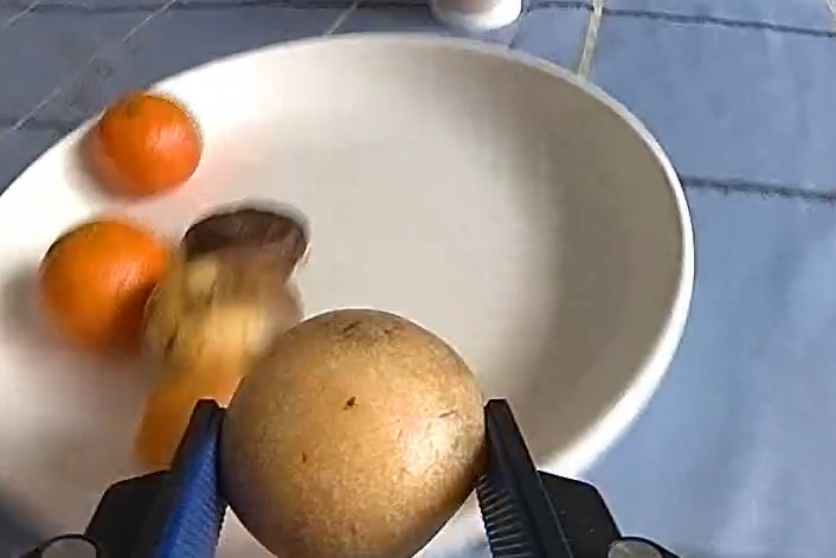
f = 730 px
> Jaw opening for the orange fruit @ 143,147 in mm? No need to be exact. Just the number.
48
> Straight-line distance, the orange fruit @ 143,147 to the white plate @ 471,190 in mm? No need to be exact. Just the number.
132
